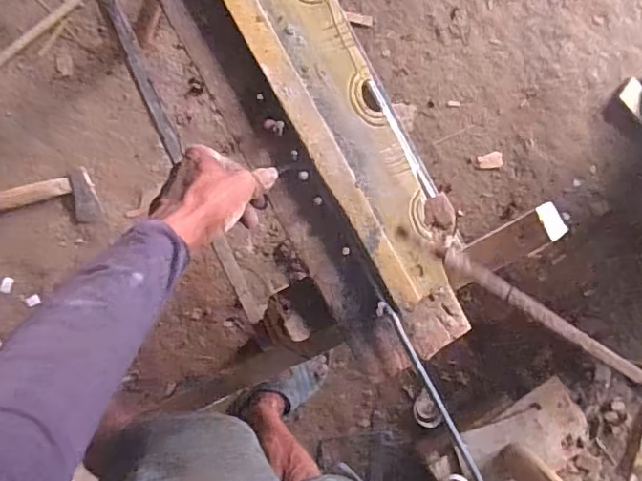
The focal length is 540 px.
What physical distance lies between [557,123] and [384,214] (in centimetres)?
105.7

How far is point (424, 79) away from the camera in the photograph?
1.288 meters

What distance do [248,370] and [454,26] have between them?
0.986m

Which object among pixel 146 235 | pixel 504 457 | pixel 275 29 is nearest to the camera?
pixel 146 235

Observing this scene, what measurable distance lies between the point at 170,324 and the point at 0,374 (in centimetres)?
108.8

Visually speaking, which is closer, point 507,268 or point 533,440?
point 533,440

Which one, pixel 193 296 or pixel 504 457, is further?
pixel 193 296

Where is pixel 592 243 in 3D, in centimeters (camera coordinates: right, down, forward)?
(72.4, 0.8, 141.0)

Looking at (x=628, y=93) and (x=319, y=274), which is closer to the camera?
(x=319, y=274)

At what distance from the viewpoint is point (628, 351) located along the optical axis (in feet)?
4.558

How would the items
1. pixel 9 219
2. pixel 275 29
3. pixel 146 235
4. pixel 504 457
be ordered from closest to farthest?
pixel 146 235, pixel 275 29, pixel 504 457, pixel 9 219

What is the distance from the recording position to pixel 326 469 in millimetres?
1400

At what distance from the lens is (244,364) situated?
137.5 cm

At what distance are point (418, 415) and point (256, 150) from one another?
1.010 meters

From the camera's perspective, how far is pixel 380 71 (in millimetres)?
1274

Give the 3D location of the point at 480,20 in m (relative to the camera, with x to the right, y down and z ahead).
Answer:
(0.381, -0.526, 1.272)

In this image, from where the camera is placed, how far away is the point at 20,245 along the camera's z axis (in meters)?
1.348

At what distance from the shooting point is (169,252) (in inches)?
15.58

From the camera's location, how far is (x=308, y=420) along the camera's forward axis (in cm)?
138.9

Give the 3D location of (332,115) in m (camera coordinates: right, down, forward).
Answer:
(0.012, -0.118, 0.504)

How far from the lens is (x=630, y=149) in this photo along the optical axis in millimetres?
1355

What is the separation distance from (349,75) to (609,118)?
1118mm

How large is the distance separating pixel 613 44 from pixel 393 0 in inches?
22.22
